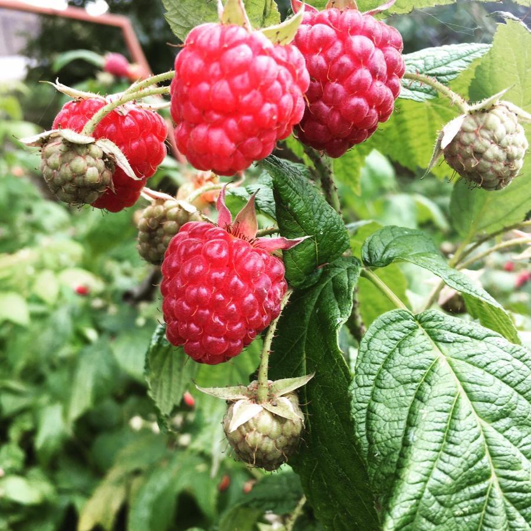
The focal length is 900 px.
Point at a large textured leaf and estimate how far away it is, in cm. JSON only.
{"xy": [435, 263], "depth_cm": 15.1}
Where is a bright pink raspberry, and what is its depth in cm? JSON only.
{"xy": [220, 285], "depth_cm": 13.9}
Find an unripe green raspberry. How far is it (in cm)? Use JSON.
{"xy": [488, 147], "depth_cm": 14.3}
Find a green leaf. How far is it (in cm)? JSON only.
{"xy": [326, 399], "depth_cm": 14.0}
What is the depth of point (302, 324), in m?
0.147
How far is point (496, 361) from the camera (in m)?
0.135
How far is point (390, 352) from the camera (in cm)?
13.6
